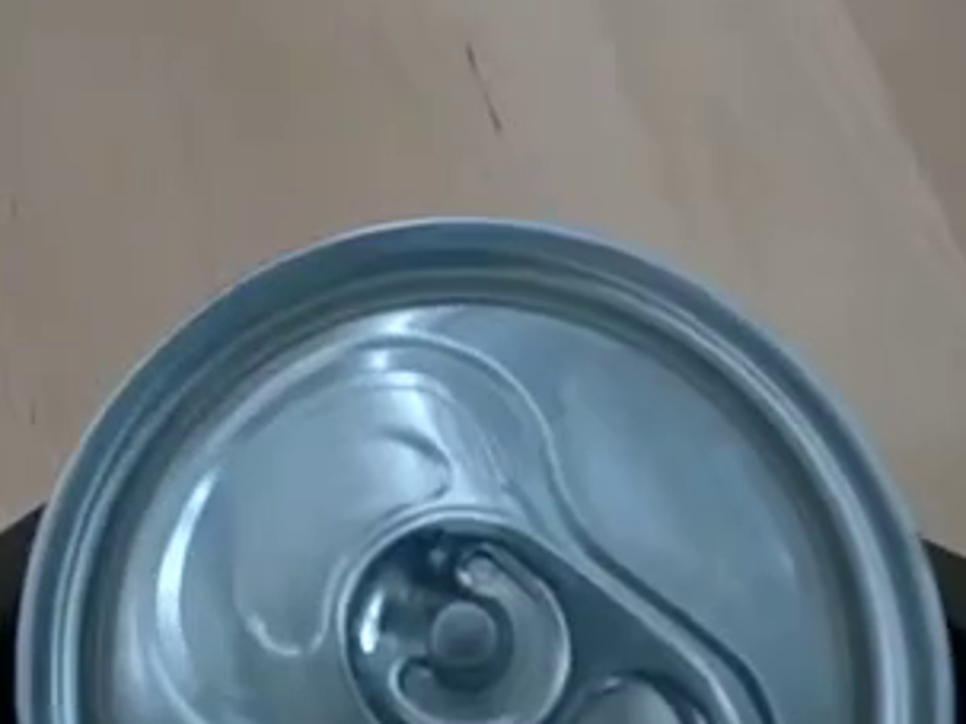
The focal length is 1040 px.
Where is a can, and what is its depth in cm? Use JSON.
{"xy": [486, 664], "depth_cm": 7.2}
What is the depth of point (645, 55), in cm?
21.3
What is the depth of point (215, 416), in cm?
7.9
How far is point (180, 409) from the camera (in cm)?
7.9
